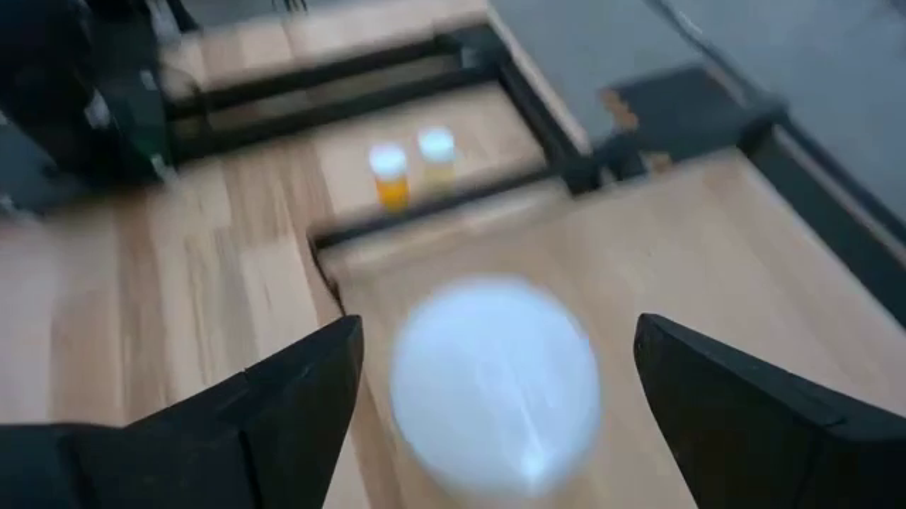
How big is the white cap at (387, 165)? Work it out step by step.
True size ≈ 2.7 cm
Edges: (387, 144), (387, 180)
Apparent size = 180 - 144 = 36 px
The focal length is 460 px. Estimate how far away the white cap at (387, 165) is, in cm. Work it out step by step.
Distance = focal length × true size / apparent size = 460 × 2.7 / 36 = 34.5 cm
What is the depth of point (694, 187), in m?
0.208
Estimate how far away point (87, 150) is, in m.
0.352
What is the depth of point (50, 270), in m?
0.343
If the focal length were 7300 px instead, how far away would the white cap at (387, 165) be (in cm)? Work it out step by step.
Distance = focal length × true size / apparent size = 7300 × 2.7 / 36 = 547.5 cm
